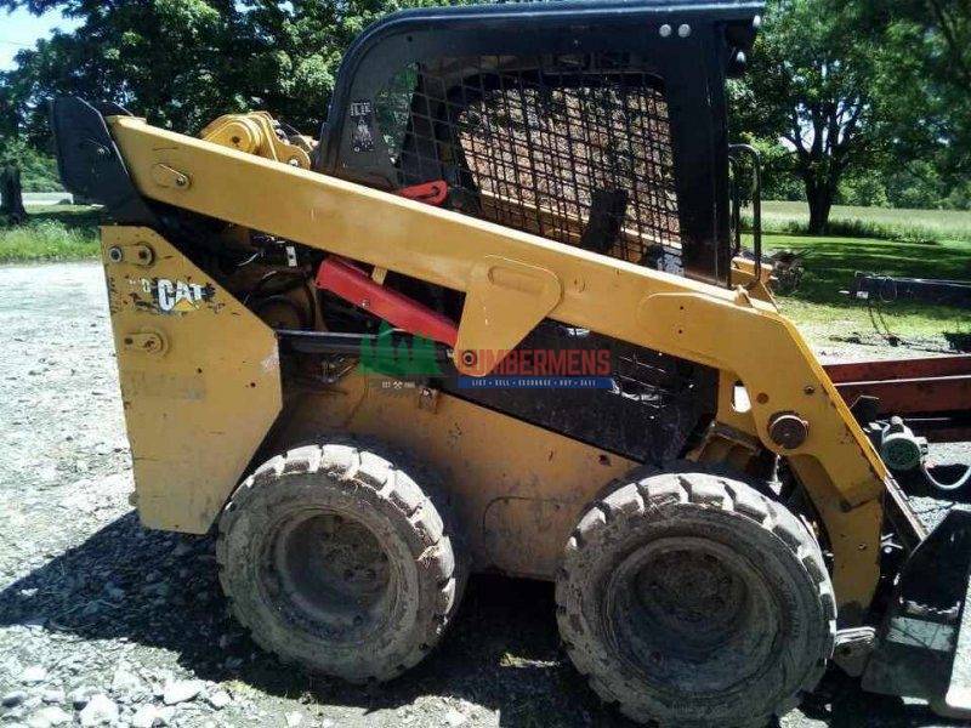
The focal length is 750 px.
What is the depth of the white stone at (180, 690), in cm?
289.1
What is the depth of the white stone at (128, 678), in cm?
293.8
